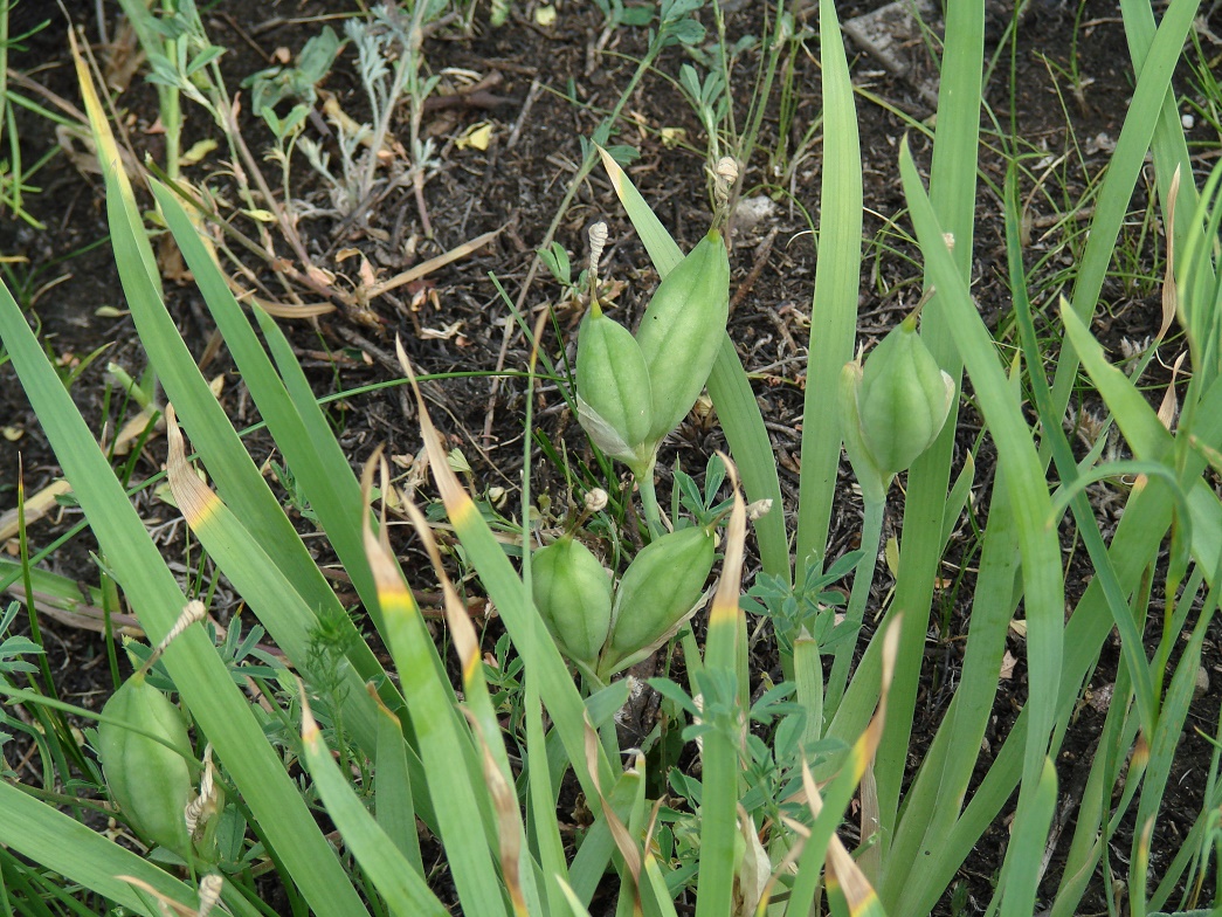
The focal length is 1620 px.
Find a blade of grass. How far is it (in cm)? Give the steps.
Position in the image: (1016, 489)
Endpoints: (904, 142), (1036, 816)
Apparent size = √((1036 − 904)² + (816 − 142)²) = 687 px
Actual size ≈ 14.7 cm
Distance from the camera = focal length × actual size ÷ apparent size = 1620 × 14.7 ÷ 687 = 34.7 cm
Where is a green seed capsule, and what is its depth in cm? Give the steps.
Position in the image: (685, 330)
Endpoints: (658, 438), (712, 231)
Apparent size = √((712 − 658)² + (438 − 231)²) = 214 px
Actual size ≈ 5.2 cm
Distance from the camera = focal length × actual size ÷ apparent size = 1620 × 5.2 ÷ 214 = 39.4 cm
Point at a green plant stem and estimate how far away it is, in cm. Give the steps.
Position in the image: (856, 601)
Endpoints: (829, 717), (883, 500)
Apparent size = √((883 − 829)² + (717 − 500)²) = 224 px
Actual size ≈ 5.6 cm
Distance from the camera = focal length × actual size ÷ apparent size = 1620 × 5.6 ÷ 224 = 40.5 cm
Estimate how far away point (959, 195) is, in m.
0.402
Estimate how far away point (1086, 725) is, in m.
0.475
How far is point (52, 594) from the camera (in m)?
0.528
